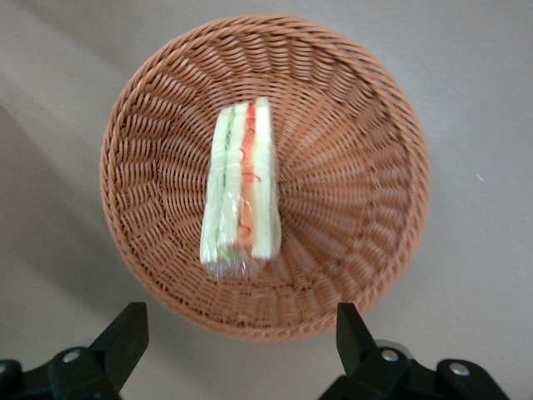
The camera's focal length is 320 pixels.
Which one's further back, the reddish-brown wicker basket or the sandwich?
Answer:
reddish-brown wicker basket
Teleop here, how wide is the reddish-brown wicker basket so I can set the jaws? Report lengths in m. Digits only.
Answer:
0.286
